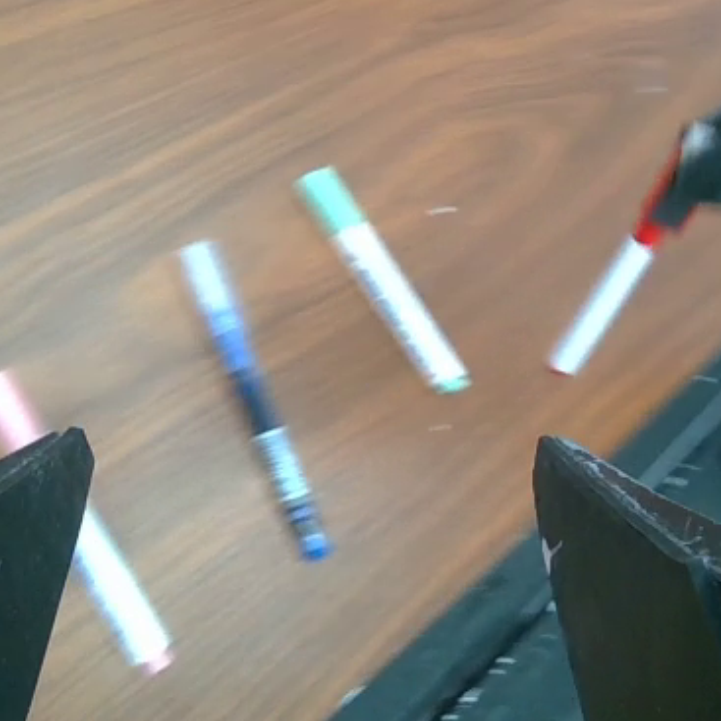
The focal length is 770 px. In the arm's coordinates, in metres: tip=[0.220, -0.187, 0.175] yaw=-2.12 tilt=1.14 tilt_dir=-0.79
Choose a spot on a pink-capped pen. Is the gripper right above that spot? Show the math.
Pink-capped pen: pixel (8, 413)
Spot straight below the gripper: (125, 482)
Offset right in the picture ~ -0.045 m
Offset up in the picture ~ 0.023 m
Picture right, in the arm's axes = (cos(yaw), sin(yaw)) = (cos(-2.12), sin(-2.12)) = (-0.522, -0.853)
Picture up, in the arm's axes = (-sin(yaw), cos(yaw)) = (0.853, -0.522)
Move = offset right * picture right + offset up * picture up = -0.045 * (-0.522, -0.853) + 0.023 * (0.853, -0.522) = (0.043, 0.026) m
Target = tip + move = (0.220, -0.187) + (0.043, 0.026) = (0.263, -0.161) m
Length of the move = sqrt(0.043**2 + 0.026**2) = 0.050 m
Lined up (within 0.02 m)? 0.050 >= 0.02, so no
